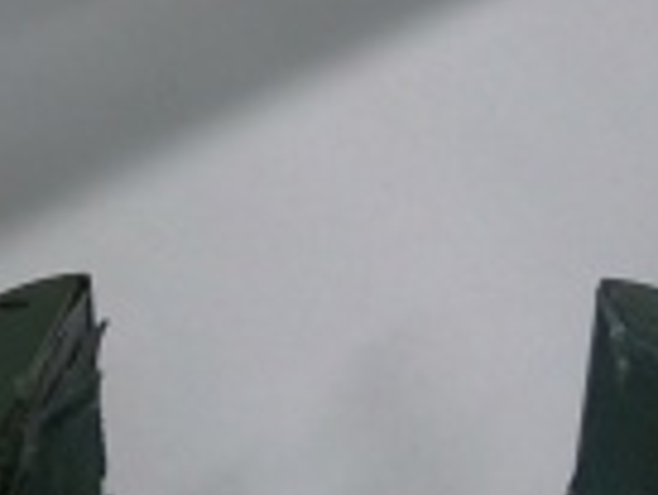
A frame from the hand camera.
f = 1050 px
Subtracting the depth of the spot at (x=612, y=463) from that of the spot at (x=314, y=165) gives 72 millimetres.
Subtracting the depth of the spot at (x=261, y=478) from that of the spot at (x=617, y=146) gives 58 millimetres.
Subtracting the depth of the spot at (x=357, y=324) from that of the spot at (x=554, y=160) gives 32 millimetres.
Relative to the camera, the spot at (x=612, y=252) sits at a depth of 173 millimetres.
Between the spot at (x=314, y=165) and the spot at (x=617, y=146), the distance is 57 millimetres.
